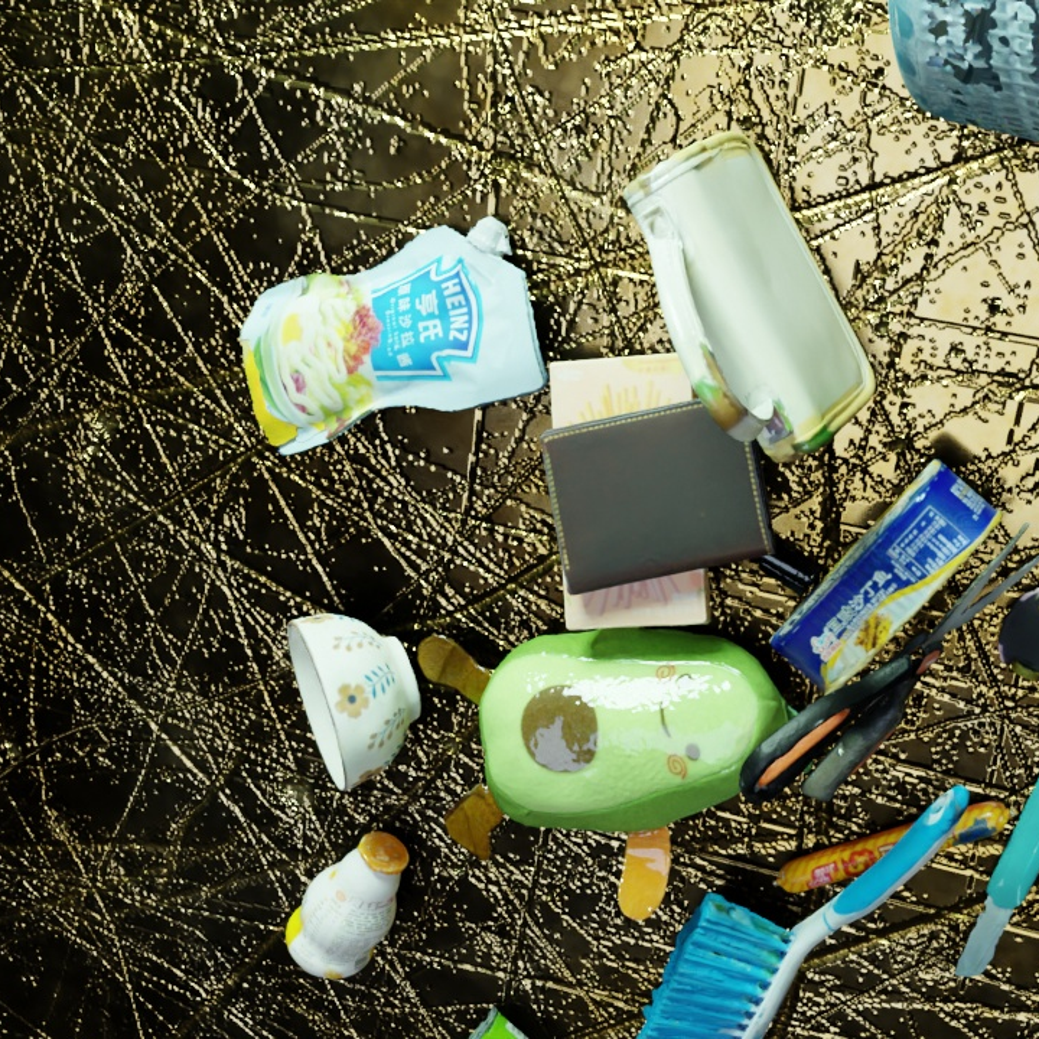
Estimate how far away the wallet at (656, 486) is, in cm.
74.4
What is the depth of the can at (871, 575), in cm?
74.8
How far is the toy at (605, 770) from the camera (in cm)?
80.8
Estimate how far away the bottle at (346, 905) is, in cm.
91.5
